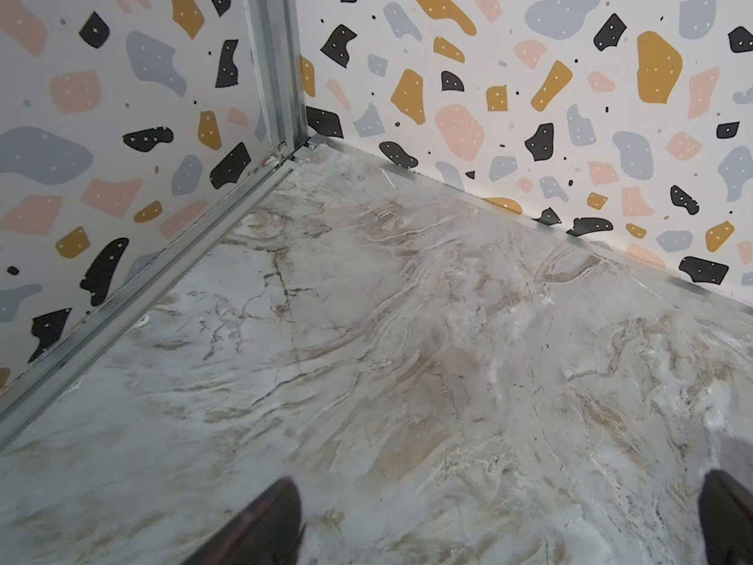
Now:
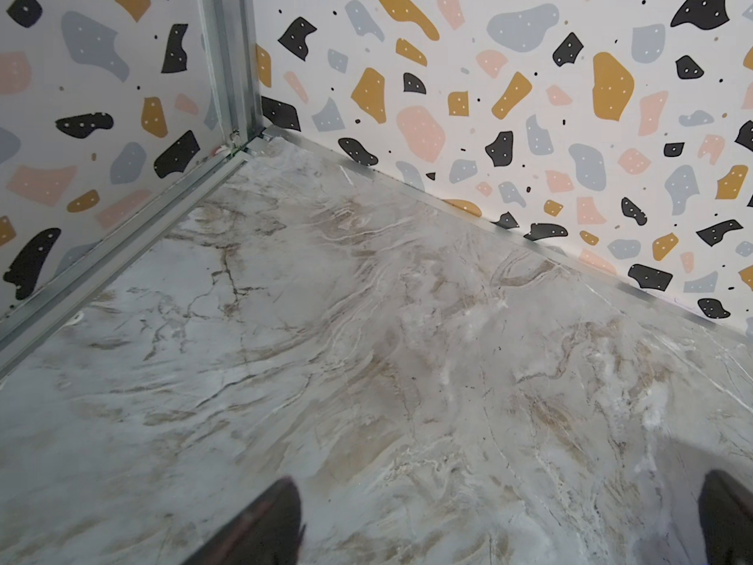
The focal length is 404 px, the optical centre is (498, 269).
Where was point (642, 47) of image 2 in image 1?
[691, 22]
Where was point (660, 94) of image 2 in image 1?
[711, 71]
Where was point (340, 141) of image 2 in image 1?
[381, 145]
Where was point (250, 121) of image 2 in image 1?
[296, 131]
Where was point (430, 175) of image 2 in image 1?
[470, 174]
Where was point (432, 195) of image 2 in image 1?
[472, 194]
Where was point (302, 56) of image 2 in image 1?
[343, 63]
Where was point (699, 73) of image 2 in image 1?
out of view
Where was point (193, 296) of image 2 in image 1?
[247, 298]
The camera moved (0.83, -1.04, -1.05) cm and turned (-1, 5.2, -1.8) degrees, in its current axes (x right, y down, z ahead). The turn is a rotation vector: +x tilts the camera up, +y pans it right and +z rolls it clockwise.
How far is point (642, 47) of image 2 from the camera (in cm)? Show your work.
In image 1: (691, 22)
Lens distortion: small, but non-square pixels can throw off triangulation
Depth by eye ≈ 36.1 cm
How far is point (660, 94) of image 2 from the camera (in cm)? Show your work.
In image 1: (711, 71)
Lens distortion: small, but non-square pixels can throw off triangulation
Depth by eye ≈ 38.5 cm
